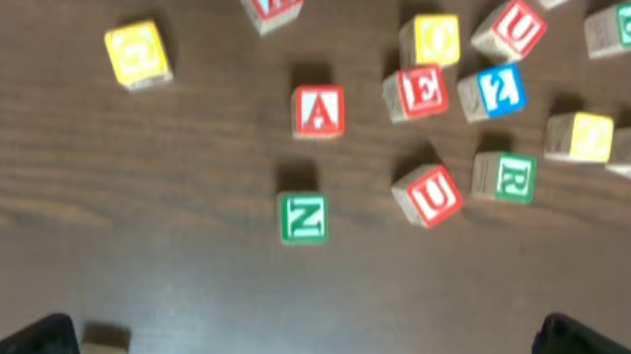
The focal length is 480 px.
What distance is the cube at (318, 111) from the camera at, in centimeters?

29.2 cm

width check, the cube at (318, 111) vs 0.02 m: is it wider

Yes

